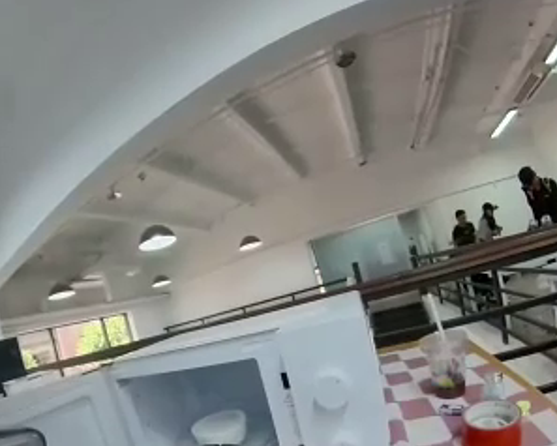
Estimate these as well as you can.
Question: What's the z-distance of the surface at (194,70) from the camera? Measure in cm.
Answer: Roughly 161.5 centimeters from the viewpoint.

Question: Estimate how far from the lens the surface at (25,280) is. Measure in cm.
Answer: About 418.6 centimeters.

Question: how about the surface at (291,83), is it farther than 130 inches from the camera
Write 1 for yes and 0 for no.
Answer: 1

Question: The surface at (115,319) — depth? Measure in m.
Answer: The camera is 5.502 meters from the surface at (115,319).

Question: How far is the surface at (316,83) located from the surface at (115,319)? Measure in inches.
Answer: Estimated: 242.4 inches.

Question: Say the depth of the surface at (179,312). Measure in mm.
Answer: It's roughly 6634 millimeters from the lens.

